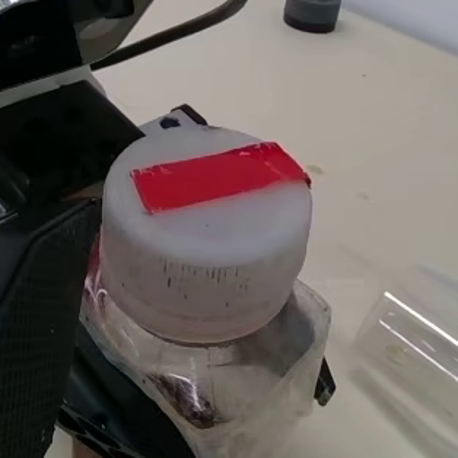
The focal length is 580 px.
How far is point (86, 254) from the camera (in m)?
0.099
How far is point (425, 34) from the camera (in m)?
0.706
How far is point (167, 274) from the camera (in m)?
0.100
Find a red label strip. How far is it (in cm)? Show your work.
Position in the image: (172, 185)
Opposite edges: (137, 191), (295, 161)
Size in pixels = √((295 - 137)² + (191 - 161)²) = 161 px
Actual size ≈ 3.2 cm
Distance from the camera = focal length × actual size / size in pixels = 580 × 3.2 / 161 = 11.5 cm
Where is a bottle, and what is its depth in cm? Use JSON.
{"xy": [197, 307], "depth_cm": 10.3}
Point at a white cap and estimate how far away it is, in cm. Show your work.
Position in the image: (202, 273)
Opposite edges: (103, 228), (306, 242)
Size in pixels = √((306 - 103)² + (242 - 228)²) = 203 px
Actual size ≈ 3.7 cm
Distance from the camera = focal length × actual size / size in pixels = 580 × 3.7 / 203 = 10.6 cm
